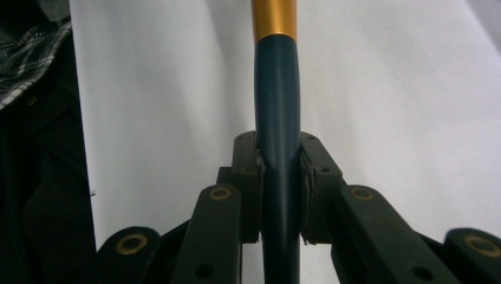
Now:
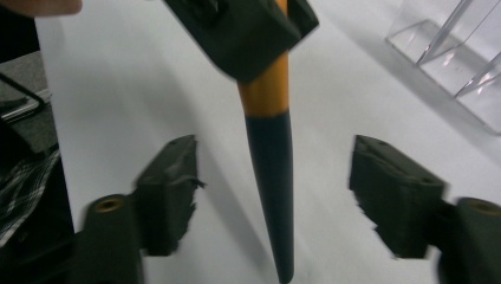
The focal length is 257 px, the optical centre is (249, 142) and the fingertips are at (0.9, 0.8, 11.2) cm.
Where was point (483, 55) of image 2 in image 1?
out of view
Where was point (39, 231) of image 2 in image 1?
[46, 99]
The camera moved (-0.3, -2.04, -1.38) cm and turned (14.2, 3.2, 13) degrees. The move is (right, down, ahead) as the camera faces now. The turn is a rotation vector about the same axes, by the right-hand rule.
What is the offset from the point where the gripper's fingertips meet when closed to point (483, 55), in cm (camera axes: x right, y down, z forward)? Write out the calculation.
Match in image 1: out of view, so can't triangulate
Depth by eye ~ 21.8 cm
Right of the camera ~ 20.0 cm
Down from the camera ~ -7.5 cm
Offset = (right, down, depth) - fingertips = (20.0, -7.5, 21.8) - (0.9, 0.8, 11.2) = (19.1, -8.3, 10.6) cm
Between the fingers? no
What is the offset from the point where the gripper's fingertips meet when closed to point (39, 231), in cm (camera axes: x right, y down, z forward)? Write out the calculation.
Match in image 1: (46, 99)
Lens distortion: small
With the camera's turn undone = (46, 99) rotated by (-14.2, -3.2, -13) degrees = (22, 213)
Shift in y = 213 - 231 = -18 px
Pixels from centre = 213 - 142 = 71 px
Depth = (focal length * move down - pixels from centre * move ahead) / shift = (257 * (-2.04) - 71 * (-1.38)) / (-18) = (-524.28 - (-97.98)) / (-18) = -426.3 / (-18) = 23.7 cm
Right of the camera ~ -19.5 cm
Down from the camera ~ 8.3 cm
Offset = (right, down, depth) - fingertips = (-19.5, 8.3, 23.7) - (0.9, 0.8, 11.2) = (-20.4, 7.5, 12.5) cm
Between the fingers? no
